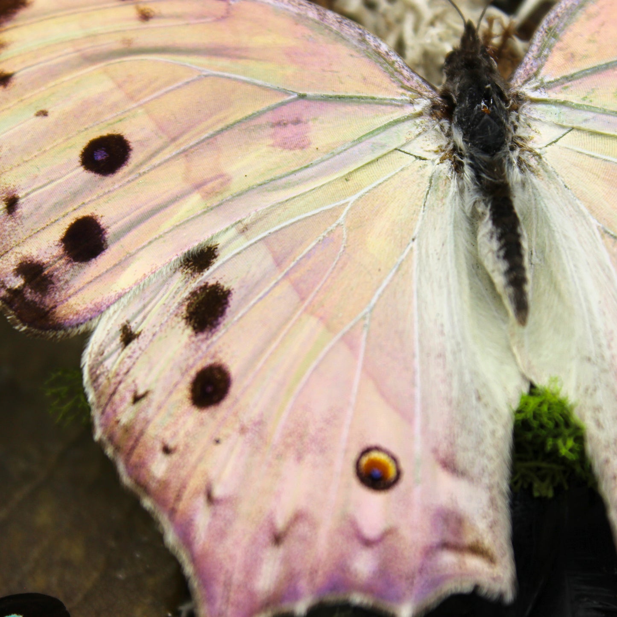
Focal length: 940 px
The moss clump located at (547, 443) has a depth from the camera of 0.09 m.
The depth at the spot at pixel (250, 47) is 0.09 m.
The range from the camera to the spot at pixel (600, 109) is 0.09 m.
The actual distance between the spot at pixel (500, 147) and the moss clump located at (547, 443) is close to 0.03 m.
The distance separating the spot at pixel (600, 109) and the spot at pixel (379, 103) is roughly 0.02 m.
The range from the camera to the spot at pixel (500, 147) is 0.09 m.
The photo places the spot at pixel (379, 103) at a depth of 0.09 m.
